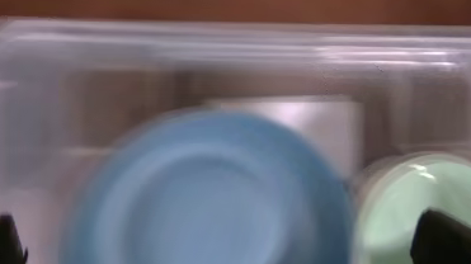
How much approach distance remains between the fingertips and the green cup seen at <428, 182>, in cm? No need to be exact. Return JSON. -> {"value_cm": 20}
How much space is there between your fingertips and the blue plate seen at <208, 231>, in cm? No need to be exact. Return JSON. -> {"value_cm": 24}
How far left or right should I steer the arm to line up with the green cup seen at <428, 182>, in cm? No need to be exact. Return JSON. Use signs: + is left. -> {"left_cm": -17}
